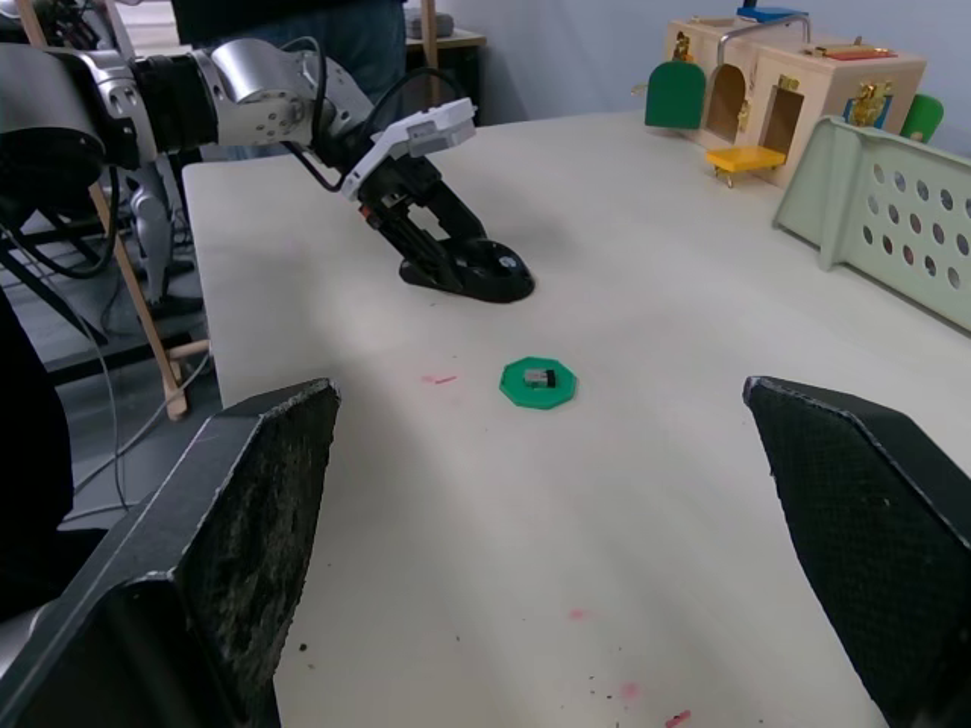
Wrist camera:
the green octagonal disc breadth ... 48 millimeters
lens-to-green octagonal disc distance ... 366 millimeters
